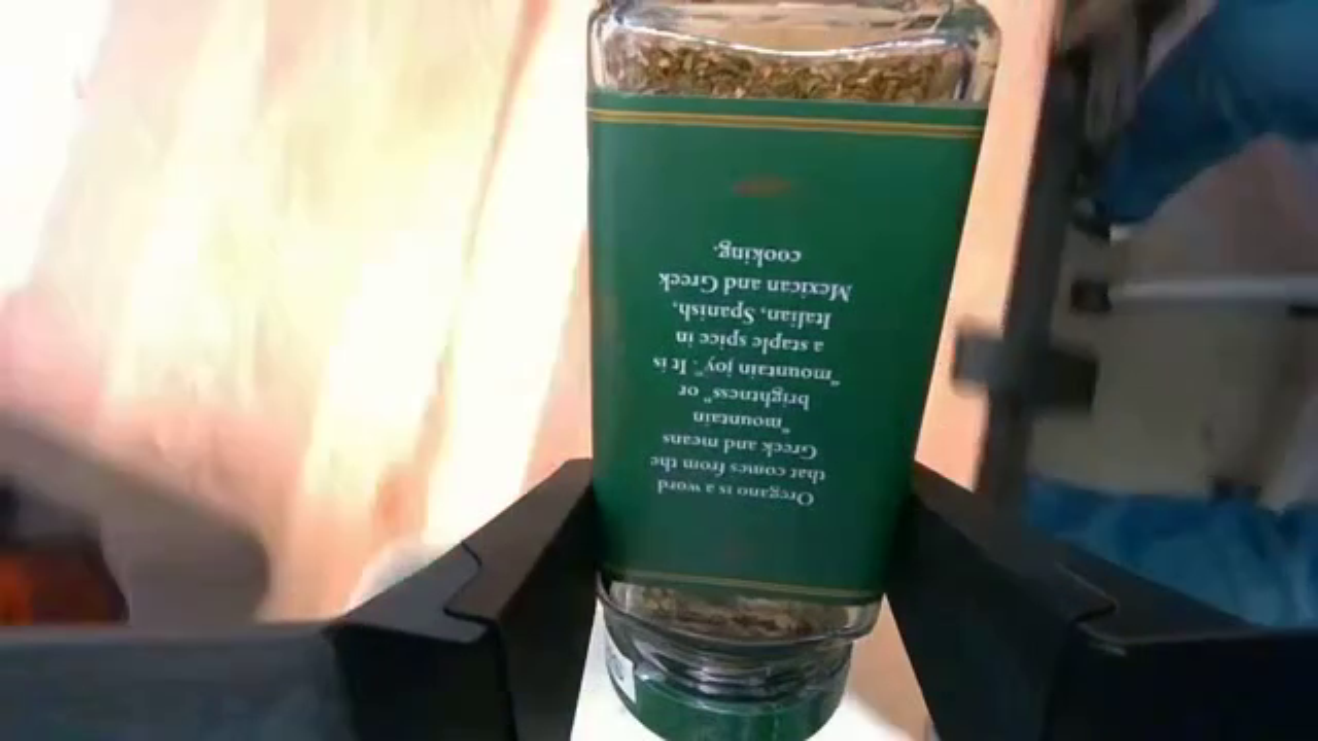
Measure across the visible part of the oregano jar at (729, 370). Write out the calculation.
Physical size ≈ 3.9 cm
Opposite edges: (592, 370), (929, 370)
Apparent size = 929 - 592 = 337 px
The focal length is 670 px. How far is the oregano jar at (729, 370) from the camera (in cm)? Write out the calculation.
Depth = focal length · physical size / apparent size = 670 · 3.9 / 337 = 7.8 cm
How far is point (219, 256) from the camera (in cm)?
28.8
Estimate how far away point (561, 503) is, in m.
0.085
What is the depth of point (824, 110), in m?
0.065
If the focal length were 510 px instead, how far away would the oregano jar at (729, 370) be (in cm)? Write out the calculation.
Depth = focal length · physical size / apparent size = 510 · 3.9 / 337 = 5.9 cm
